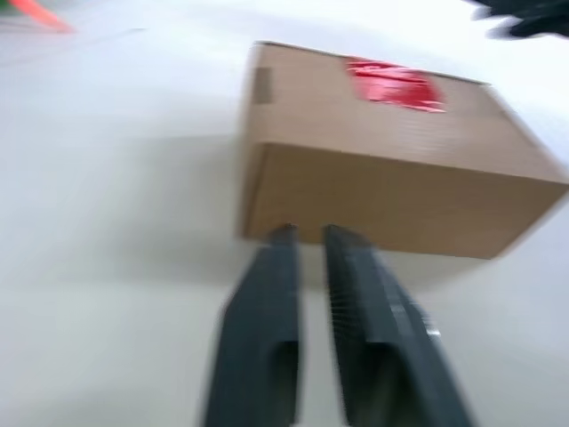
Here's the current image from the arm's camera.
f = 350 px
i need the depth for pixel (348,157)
13.3 centimeters
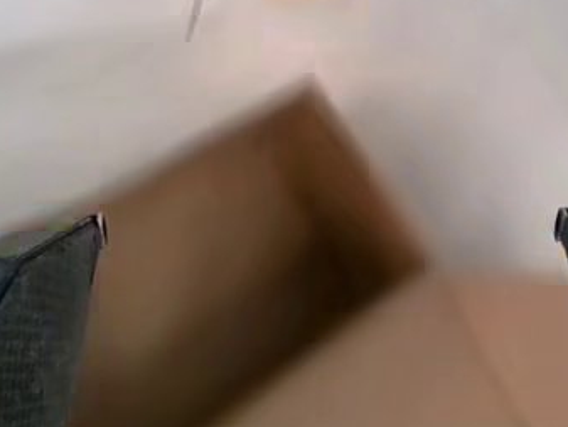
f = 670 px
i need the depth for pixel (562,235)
10.4 centimeters
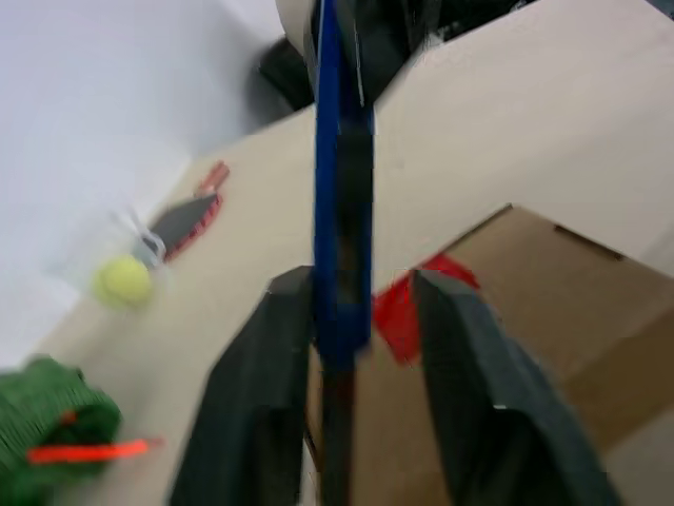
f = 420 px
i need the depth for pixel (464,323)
7.2 centimeters
